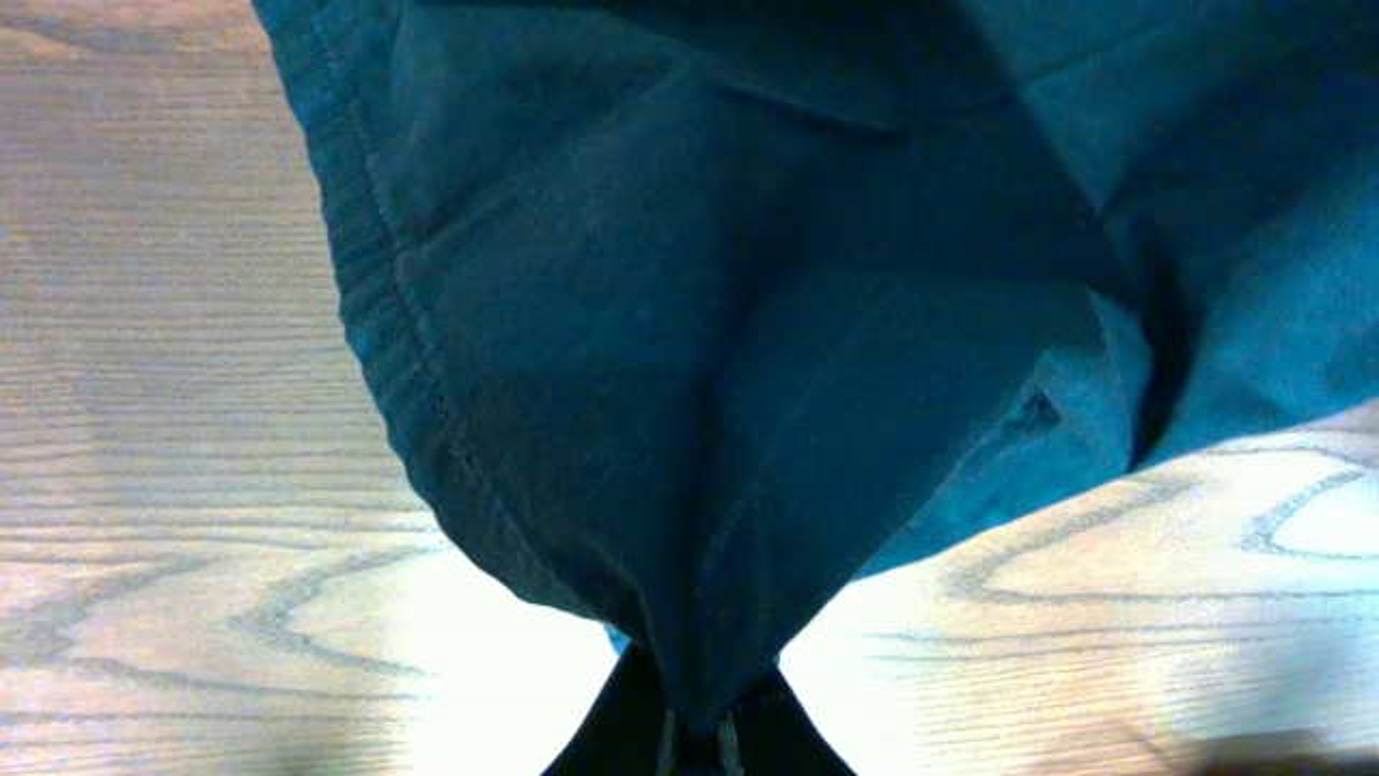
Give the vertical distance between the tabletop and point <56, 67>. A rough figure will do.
Roughly 0 cm

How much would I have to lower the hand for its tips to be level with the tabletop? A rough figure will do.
Roughly 17 cm

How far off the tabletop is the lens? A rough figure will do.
Roughly 25 cm

